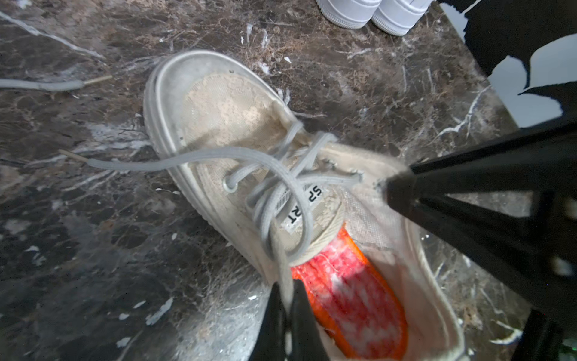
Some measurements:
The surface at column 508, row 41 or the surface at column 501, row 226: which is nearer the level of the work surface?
surface at column 508, row 41

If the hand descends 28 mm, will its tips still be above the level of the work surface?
Yes.

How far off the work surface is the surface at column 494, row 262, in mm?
107

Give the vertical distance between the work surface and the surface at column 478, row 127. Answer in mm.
0

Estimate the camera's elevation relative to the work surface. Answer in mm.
168

